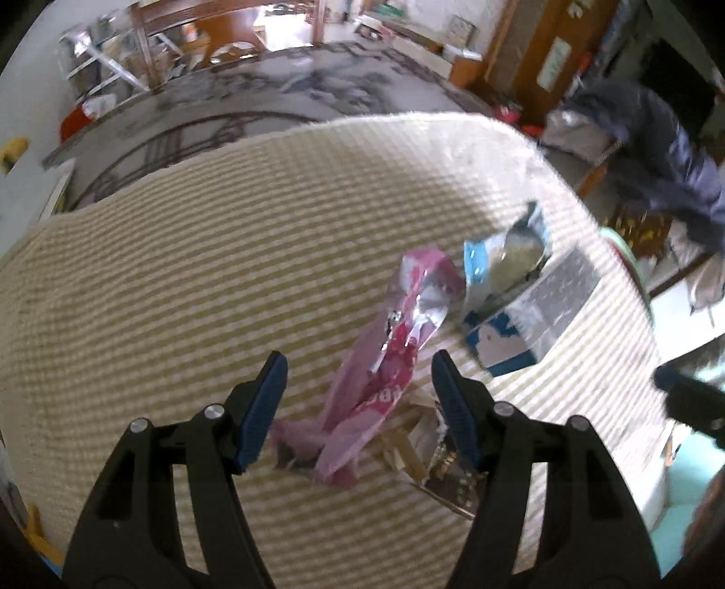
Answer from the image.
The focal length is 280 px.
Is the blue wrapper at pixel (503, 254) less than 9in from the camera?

Yes

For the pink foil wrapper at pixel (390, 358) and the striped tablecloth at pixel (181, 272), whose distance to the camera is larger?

Probably the striped tablecloth.

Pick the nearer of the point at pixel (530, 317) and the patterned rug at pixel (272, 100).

The point at pixel (530, 317), by the look of it.

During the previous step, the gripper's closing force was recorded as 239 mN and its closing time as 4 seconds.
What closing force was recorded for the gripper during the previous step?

239 mN

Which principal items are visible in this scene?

Wrappers, a ribbed mat, a dark tabletop, gripper fingers, and background clutter

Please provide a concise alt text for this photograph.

A black robotic gripper is positioned above several wrappers on a ribbed, cream-coloured surface.

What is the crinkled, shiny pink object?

A pink wrapper

